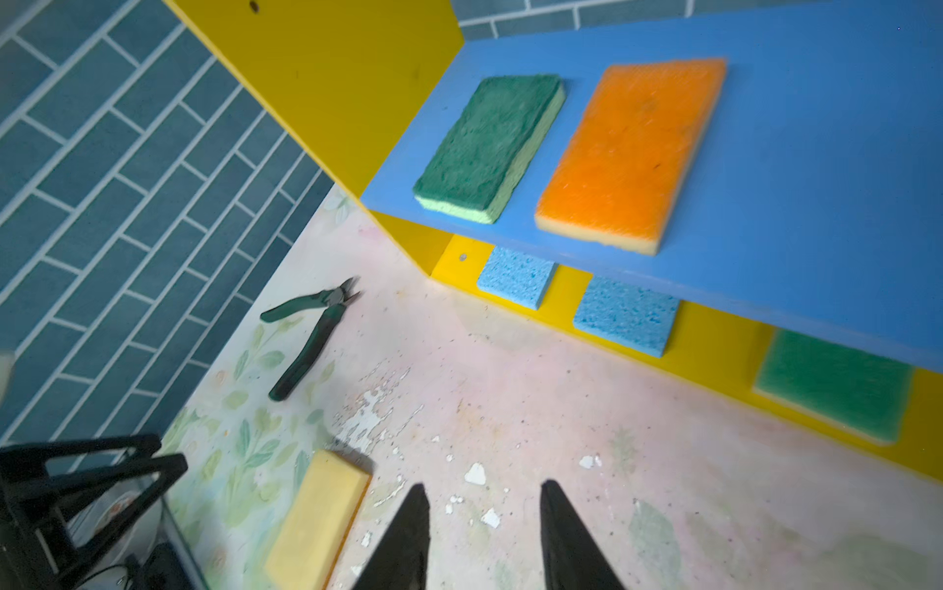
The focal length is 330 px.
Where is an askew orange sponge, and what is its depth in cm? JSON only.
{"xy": [607, 199], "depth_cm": 18.1}
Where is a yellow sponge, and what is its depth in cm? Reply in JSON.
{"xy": [319, 519], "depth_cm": 33.1}
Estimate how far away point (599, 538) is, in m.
0.256
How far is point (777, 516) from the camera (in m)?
0.224
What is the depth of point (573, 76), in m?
0.263
